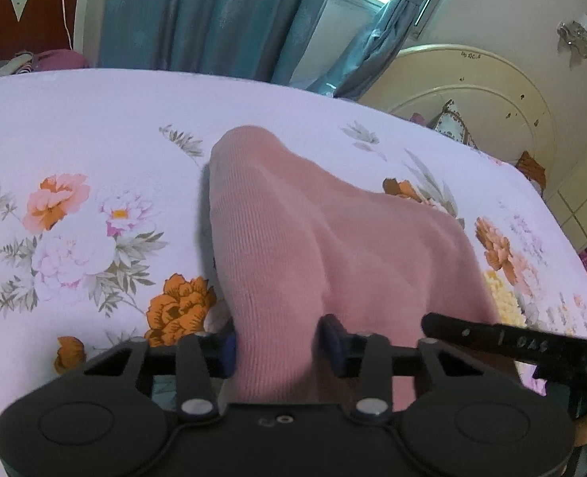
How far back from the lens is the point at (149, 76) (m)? 0.331 m.
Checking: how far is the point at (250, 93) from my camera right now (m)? 0.361 m.
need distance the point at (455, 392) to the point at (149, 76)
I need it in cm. 44.9 cm.
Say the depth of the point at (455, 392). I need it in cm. 6.1 cm.
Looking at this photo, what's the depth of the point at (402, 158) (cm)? 38.3 cm.
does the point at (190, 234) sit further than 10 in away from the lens No.
